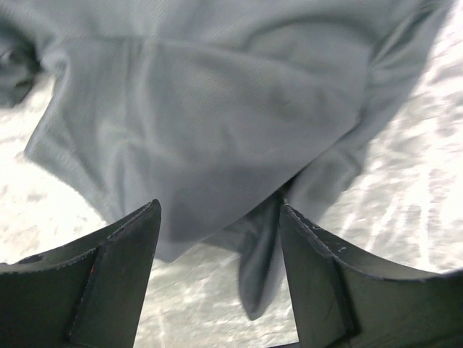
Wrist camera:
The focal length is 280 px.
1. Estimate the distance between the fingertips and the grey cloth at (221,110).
It's 55 millimeters.
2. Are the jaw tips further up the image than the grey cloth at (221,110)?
No.
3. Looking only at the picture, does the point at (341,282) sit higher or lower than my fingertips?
In the picture, the point at (341,282) appears lower than the fingertips.
